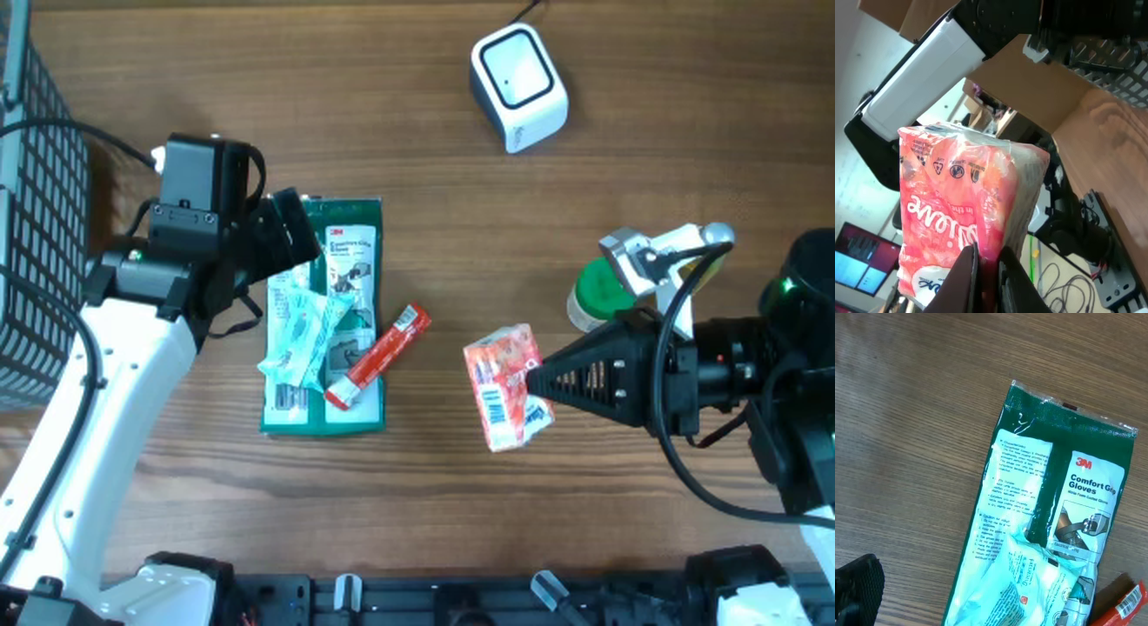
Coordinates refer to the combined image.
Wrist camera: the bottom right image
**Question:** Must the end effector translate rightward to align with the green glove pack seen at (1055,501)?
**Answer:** Yep

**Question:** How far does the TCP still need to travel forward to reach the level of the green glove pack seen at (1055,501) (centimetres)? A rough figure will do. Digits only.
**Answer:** 15

